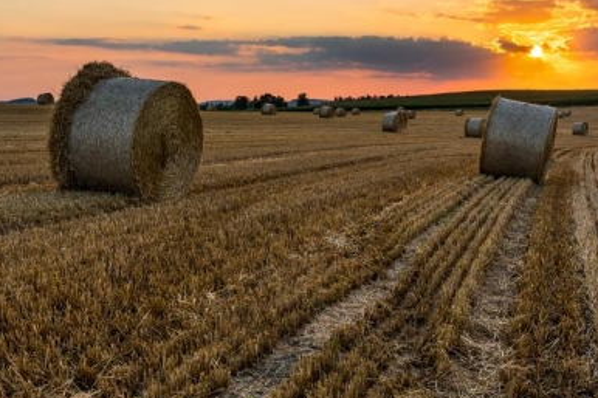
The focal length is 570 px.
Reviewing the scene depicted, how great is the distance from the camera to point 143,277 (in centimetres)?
571

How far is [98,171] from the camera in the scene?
10.4 m

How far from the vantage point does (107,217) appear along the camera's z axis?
8.36m

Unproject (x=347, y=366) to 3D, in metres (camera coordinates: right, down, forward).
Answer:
(0.35, 1.19, 4.11)

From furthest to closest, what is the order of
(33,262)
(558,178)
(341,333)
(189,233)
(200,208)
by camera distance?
1. (558,178)
2. (200,208)
3. (189,233)
4. (33,262)
5. (341,333)

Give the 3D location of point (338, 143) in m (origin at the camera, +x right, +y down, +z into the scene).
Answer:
(1.78, -2.52, 25.35)

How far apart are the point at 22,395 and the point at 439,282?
160 inches

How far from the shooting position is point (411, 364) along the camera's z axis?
4.32 metres

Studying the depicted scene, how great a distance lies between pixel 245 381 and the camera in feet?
13.2

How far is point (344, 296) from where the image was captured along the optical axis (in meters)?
5.69

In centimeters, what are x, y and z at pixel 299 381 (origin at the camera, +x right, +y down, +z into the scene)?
(1, 123, 389)

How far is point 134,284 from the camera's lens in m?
5.53

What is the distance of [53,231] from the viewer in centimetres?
736

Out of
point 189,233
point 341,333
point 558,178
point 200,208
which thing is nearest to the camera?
point 341,333

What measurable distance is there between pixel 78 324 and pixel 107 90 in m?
7.17

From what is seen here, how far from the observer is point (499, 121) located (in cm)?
1510

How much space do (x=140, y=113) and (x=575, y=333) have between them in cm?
802

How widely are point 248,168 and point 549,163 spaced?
28.7ft

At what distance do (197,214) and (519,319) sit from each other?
5343 mm

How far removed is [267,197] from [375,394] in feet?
23.1

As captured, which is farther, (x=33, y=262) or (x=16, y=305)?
(x=33, y=262)

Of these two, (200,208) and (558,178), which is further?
(558,178)
